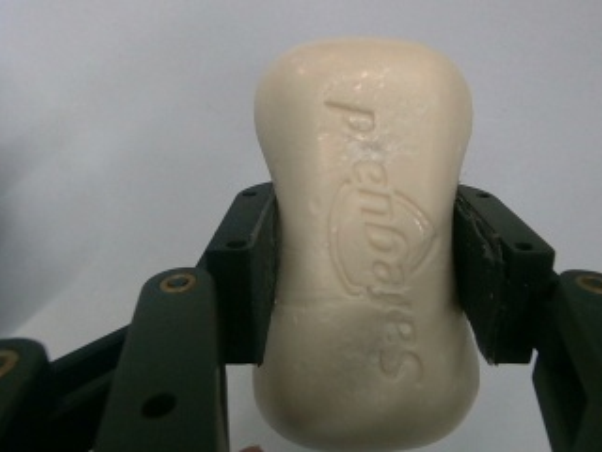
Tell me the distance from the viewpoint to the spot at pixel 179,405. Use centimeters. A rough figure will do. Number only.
5
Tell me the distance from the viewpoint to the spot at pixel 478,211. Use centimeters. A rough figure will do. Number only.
8
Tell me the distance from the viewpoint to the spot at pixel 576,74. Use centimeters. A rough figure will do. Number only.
20
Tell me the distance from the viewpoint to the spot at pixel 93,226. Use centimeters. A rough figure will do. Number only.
18
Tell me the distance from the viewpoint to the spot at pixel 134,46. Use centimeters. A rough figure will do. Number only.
20
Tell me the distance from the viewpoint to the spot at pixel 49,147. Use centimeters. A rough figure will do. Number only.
19
